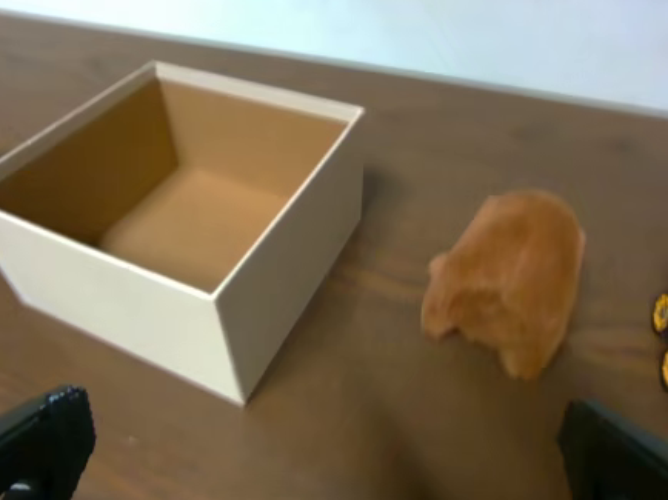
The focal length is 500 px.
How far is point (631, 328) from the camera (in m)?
0.33
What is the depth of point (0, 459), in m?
0.07
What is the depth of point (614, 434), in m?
0.08
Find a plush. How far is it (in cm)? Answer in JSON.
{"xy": [502, 290], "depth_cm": 27.6}
